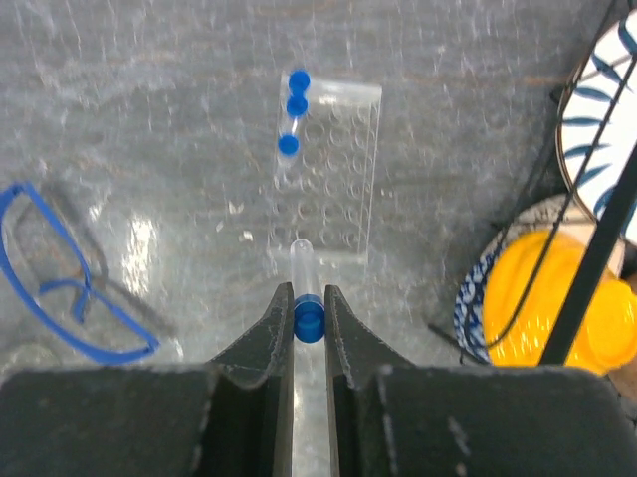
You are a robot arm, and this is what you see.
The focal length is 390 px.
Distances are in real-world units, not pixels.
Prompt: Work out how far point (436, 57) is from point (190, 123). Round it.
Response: 21 cm

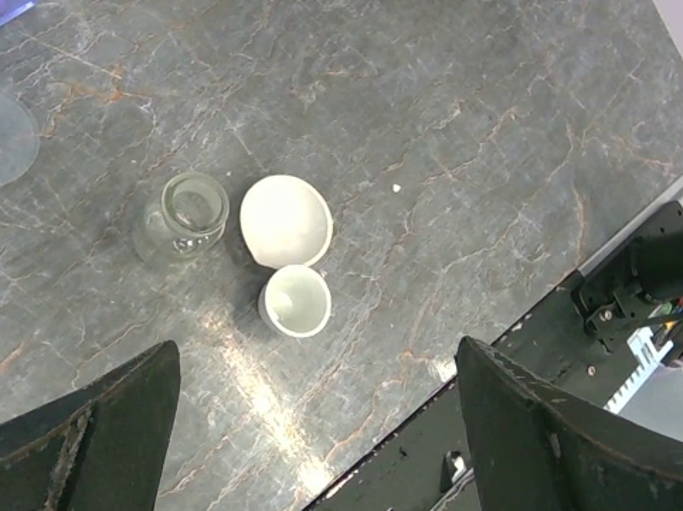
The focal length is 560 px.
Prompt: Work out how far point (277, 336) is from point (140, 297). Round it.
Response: 9 cm

